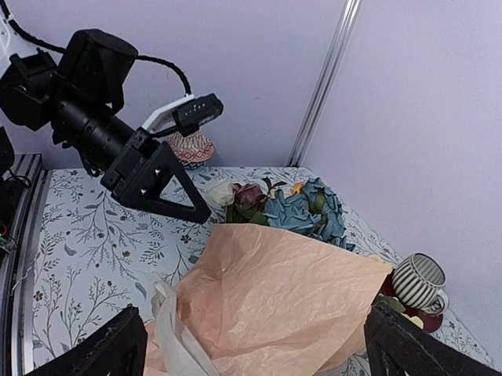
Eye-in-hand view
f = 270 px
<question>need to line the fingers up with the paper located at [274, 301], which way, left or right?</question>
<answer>right</answer>
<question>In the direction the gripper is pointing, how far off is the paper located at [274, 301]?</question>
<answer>about 9.5 centimetres</answer>
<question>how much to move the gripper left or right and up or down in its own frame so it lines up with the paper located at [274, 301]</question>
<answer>1.9 centimetres to the right, 10.0 centimetres down</answer>
